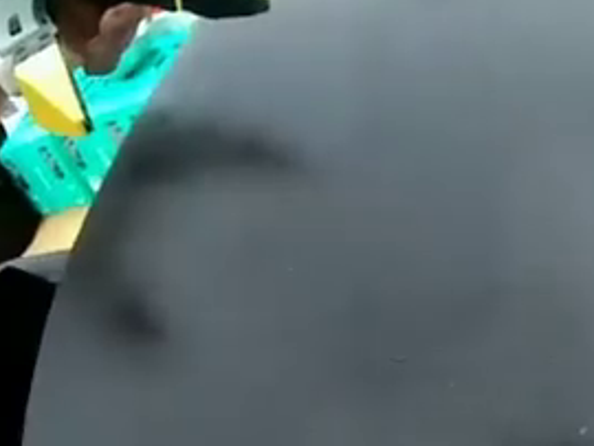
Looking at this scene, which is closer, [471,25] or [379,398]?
[379,398]

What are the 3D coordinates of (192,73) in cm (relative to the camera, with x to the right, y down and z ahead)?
(-7.5, -9.7, 29.7)

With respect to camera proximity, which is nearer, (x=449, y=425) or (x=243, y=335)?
(x=449, y=425)

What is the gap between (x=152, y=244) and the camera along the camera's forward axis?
0.669ft

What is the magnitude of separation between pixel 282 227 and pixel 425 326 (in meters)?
0.071

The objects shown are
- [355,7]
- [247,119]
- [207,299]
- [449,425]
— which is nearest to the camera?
[449,425]

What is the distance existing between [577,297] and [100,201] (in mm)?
231

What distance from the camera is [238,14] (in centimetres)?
19.4

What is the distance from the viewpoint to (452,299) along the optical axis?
0.476 feet

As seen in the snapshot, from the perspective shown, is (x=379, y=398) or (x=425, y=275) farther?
(x=425, y=275)

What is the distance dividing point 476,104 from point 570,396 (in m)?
0.143

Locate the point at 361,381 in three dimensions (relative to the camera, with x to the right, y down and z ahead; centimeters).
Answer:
(1.8, 4.8, 13.7)

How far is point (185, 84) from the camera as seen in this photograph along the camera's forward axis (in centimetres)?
29.0

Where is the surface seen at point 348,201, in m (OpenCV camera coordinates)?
(0.021, -0.009, 0.186)

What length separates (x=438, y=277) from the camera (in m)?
0.152

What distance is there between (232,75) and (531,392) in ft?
0.789

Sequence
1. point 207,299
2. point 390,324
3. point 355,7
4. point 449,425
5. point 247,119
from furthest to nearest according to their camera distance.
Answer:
point 355,7, point 247,119, point 207,299, point 390,324, point 449,425

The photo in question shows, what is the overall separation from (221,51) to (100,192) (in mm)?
127

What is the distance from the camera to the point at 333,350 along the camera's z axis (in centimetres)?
14.7

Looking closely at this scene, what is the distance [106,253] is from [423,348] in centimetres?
15.3

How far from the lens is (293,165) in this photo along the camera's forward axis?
209mm

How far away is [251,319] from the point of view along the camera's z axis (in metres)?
0.164

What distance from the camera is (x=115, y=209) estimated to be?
0.753 feet
